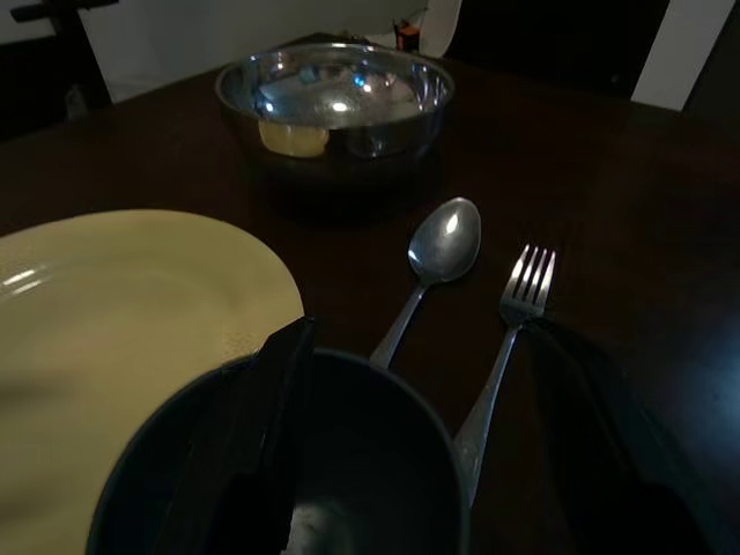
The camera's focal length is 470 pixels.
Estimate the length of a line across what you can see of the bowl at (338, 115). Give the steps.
True size ~ 13.5 cm
Edges: (223, 115), (442, 115)
Size in pixels = 442 - 223 = 219 px
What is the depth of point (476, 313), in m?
0.247
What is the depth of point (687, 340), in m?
0.236
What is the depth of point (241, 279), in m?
0.249
